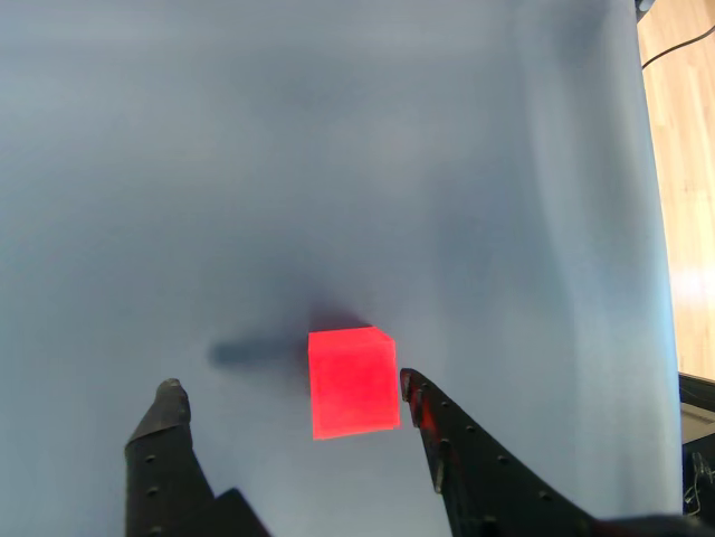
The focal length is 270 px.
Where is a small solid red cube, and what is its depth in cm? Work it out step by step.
Position in the image: (353, 364)
Opposite edges: (310, 385), (396, 379)
Size in the image = sqrt((396 - 310)^2 + (385 - 379)^2) = 86 px
Actual size: about 3.5 cm
Depth = focal length * actual size / size in the image = 270 * 3.5 / 86 = 11.0 cm
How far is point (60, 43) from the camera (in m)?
0.13
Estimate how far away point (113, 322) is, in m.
0.14
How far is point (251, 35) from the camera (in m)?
0.14
